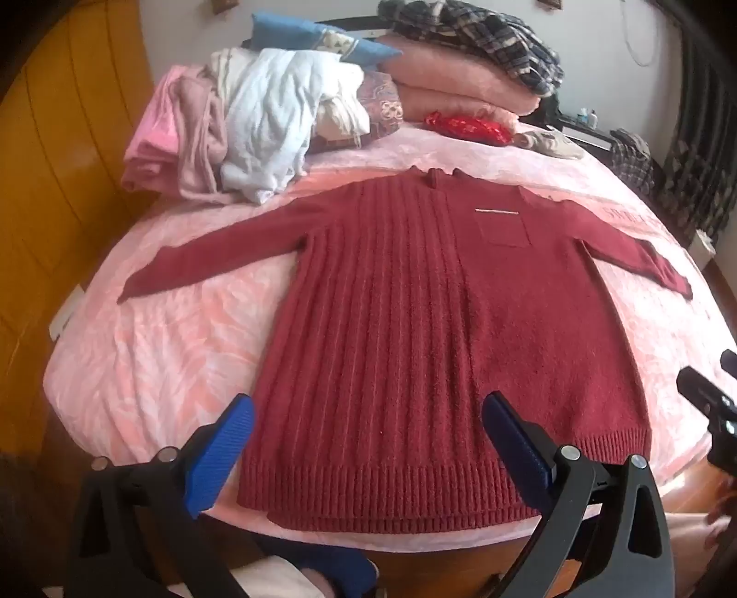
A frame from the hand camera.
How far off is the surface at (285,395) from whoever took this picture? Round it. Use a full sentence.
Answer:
The z-distance from the camera to the surface at (285,395) is 27 cm.
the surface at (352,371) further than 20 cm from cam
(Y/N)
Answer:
Y.
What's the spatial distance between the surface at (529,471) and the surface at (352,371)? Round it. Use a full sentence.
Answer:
The 3D distance between the surface at (529,471) and the surface at (352,371) comes to 23 cm.
